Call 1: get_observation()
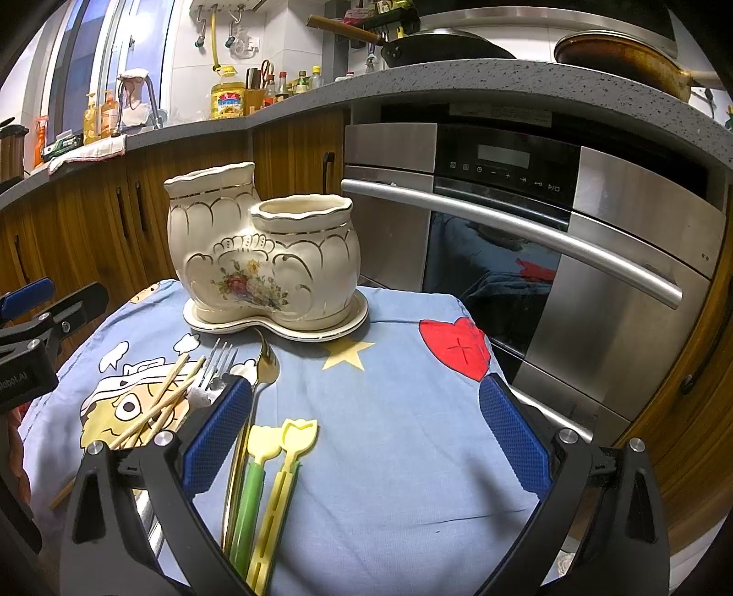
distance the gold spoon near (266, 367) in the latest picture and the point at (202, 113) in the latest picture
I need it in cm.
134.8 cm.
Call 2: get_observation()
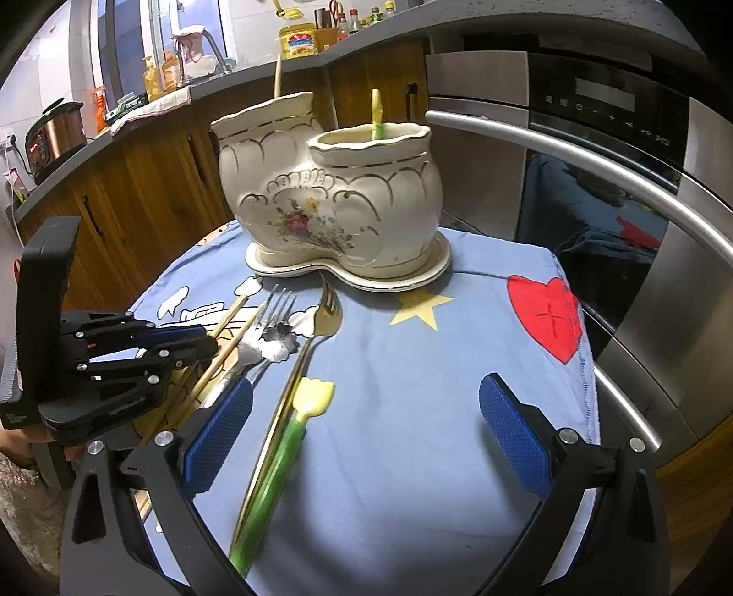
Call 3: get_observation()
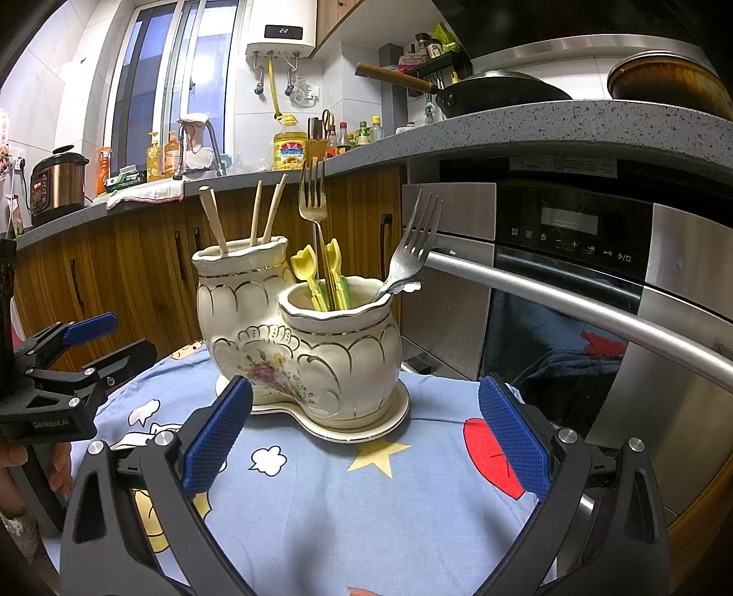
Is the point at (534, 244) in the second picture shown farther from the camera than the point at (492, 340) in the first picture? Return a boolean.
False
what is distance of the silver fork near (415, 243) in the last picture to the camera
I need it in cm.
19.2 cm.
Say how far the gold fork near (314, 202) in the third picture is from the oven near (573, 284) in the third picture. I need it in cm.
27.5 cm.
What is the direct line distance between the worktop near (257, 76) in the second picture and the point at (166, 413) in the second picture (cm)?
81.1 cm.
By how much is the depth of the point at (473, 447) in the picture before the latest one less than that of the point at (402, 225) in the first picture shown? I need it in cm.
31.1 cm.
